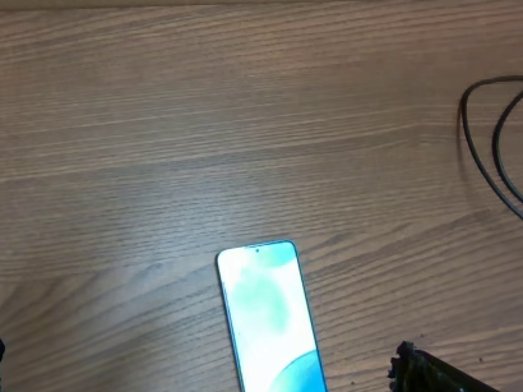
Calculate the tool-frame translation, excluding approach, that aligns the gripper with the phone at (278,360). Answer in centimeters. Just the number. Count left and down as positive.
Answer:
-6.8, 19.5
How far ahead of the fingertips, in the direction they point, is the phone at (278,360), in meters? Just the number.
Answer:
0.199
